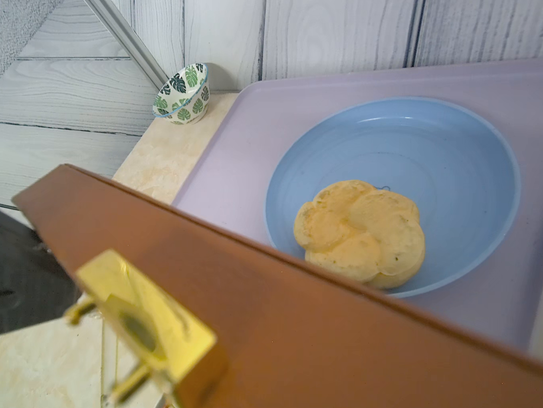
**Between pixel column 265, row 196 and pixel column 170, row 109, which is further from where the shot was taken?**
pixel column 170, row 109

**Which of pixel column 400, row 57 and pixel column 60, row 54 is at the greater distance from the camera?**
pixel column 60, row 54

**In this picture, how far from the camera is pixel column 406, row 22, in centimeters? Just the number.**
30.8

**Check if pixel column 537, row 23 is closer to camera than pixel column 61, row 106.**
Yes.

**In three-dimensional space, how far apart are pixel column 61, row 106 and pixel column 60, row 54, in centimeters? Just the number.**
8.4

